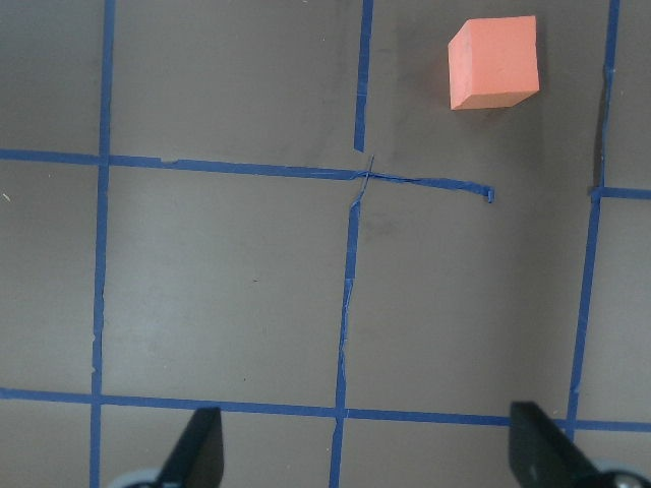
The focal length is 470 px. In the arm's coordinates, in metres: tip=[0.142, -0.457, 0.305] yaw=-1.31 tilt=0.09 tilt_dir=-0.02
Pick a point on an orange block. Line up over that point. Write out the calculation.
Orange block: pixel (493, 61)
Spot straight below the gripper: (334, 299)
Gap right in the picture ≈ 0.136 m
Gap up in the picture ≈ 0.206 m
Picture right, in the arm's axes = (cos(yaw), sin(yaw)) = (cos(-1.31), sin(-1.31)) = (0.258, -0.966)
Picture up, in the arm's axes = (-sin(yaw), cos(yaw)) = (0.966, 0.258)
Move = gap right × picture right + gap up × picture up = 0.136 × (0.258, -0.966) + 0.206 × (0.966, 0.258) = (0.234, -0.078) m
Goal = tip + move = (0.142, -0.457) + (0.234, -0.078) = (0.376, -0.535) m
Distance to move = √(0.234² + (-0.078)²) = 0.247 m
Lined up already (within 0.02 m)? 0.247 ≥ 0.02, so no
